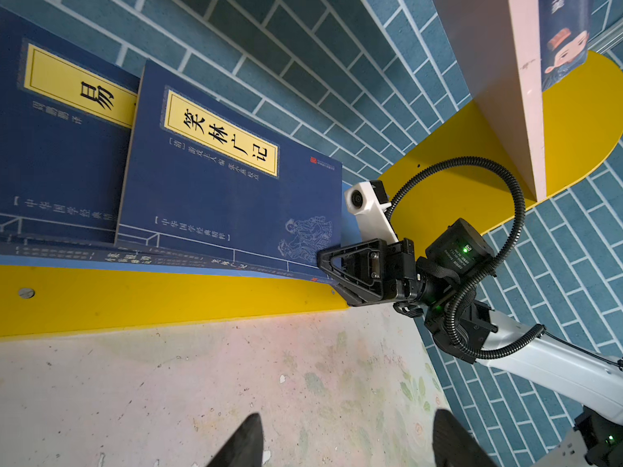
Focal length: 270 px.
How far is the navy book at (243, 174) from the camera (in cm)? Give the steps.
Actual size ≈ 18.3 cm
Opposite edges: (128, 152), (341, 193)
Apparent size = sqrt((341 - 128)^2 + (193 - 152)^2) = 217 px
Distance from the camera = focal length * actual size / apparent size = 270 * 18.3 / 217 = 22.8 cm
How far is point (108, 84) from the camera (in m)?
0.183
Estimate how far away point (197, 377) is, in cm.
32.9
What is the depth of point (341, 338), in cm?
55.3
